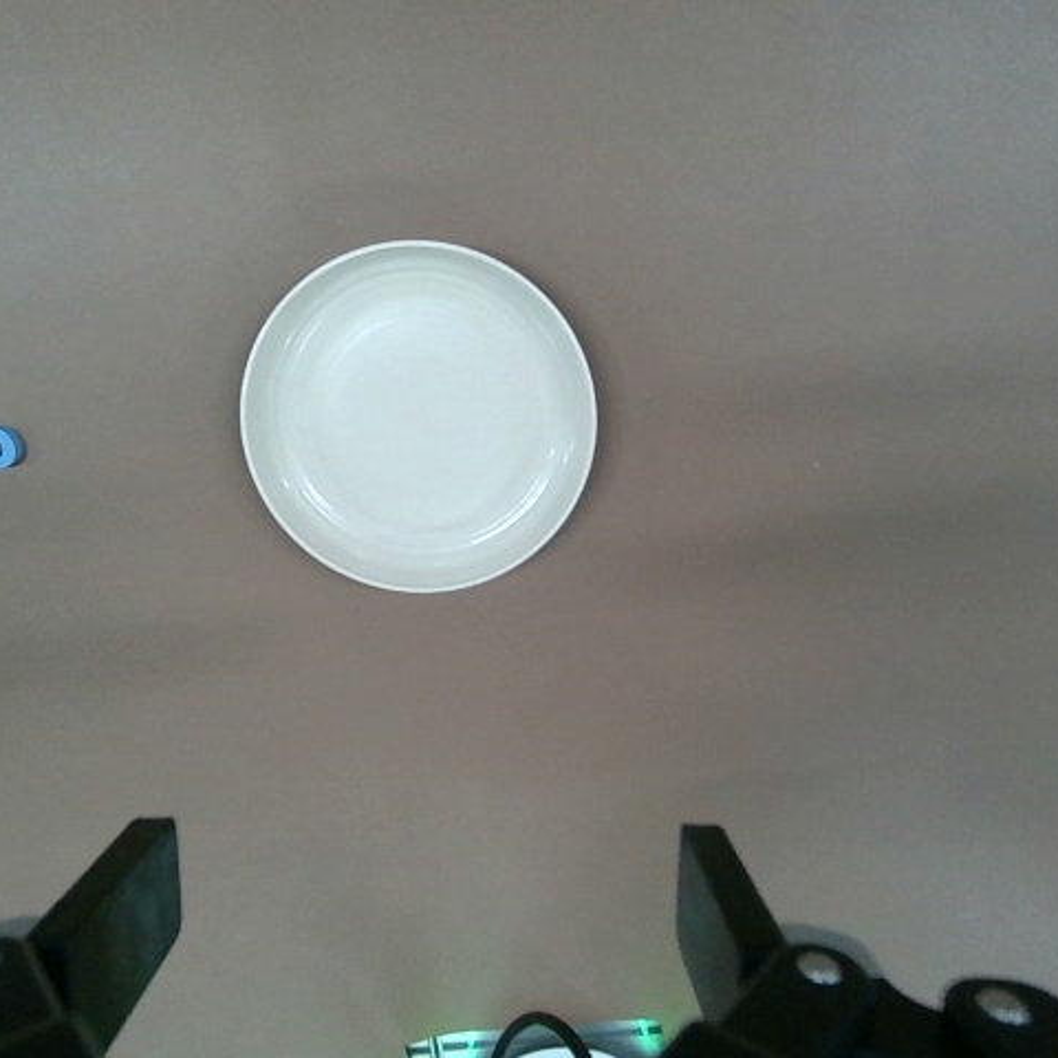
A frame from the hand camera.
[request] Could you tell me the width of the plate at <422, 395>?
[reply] The plate at <422, 395>: about 19.8 cm.
